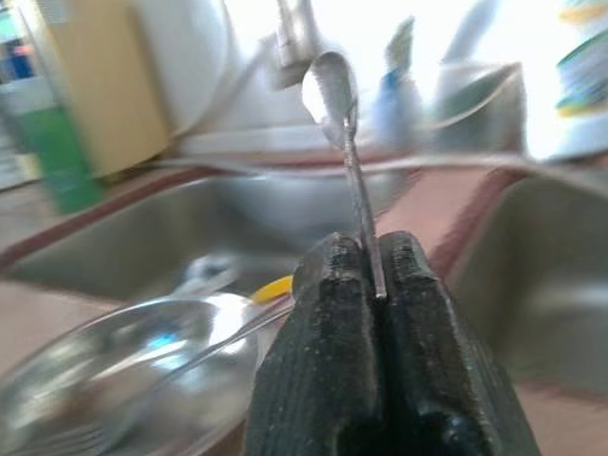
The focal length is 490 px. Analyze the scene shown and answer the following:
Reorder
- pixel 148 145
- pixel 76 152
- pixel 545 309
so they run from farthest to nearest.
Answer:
pixel 148 145
pixel 76 152
pixel 545 309

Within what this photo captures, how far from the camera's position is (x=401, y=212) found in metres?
0.411

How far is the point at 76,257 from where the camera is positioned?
24.07 inches

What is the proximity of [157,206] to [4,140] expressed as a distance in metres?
0.388

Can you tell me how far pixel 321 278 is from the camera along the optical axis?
78 millimetres

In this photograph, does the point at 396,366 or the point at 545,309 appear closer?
the point at 396,366

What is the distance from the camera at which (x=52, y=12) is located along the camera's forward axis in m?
0.652

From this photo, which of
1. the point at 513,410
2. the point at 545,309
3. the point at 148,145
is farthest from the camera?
the point at 148,145

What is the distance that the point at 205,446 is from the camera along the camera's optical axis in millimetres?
189

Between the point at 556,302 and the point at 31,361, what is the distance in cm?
45.8

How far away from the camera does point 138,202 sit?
0.687 m

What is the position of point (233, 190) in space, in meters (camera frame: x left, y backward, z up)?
(0.100, -0.699, 0.054)

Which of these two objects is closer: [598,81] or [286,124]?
[598,81]

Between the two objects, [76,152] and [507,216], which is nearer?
[507,216]

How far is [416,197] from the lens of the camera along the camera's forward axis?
0.436m

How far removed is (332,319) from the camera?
0.067m

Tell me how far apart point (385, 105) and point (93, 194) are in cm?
40.5

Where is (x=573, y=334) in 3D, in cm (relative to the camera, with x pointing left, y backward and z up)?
(-25.8, -45.4, -10.2)

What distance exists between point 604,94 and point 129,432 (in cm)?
44.5

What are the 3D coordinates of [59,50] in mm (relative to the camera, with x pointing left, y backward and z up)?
(324, -660, 237)

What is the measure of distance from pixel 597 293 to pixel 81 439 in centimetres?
46.7

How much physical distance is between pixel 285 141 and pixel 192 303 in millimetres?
487

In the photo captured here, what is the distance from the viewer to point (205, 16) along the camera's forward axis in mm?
709
